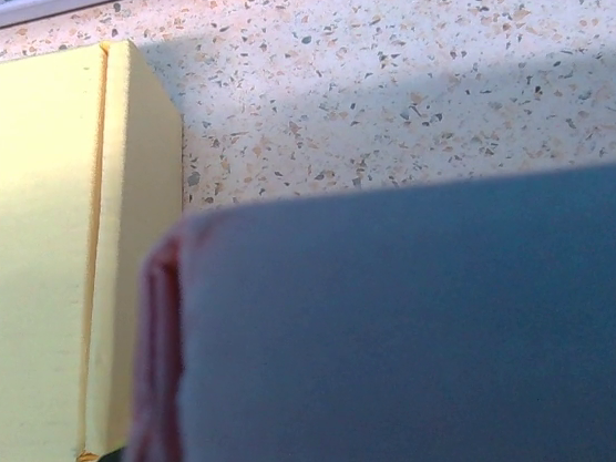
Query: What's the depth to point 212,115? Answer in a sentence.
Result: The camera is separated from point 212,115 by 15.0 cm.
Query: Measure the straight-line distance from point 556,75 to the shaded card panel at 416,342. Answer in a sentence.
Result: From point 556,75 to the shaded card panel at 416,342 it is 10.7 cm.
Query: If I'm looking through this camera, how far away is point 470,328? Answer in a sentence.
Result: From the lens, point 470,328 is about 7.9 cm away.
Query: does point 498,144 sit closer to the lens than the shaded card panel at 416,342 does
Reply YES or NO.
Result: NO
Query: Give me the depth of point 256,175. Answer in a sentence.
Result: From the viewpoint of this photo, point 256,175 is 14.1 cm away.
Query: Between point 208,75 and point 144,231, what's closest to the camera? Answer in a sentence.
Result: In this photo, of point 208,75 and point 144,231, the one closer to the camera is point 144,231.
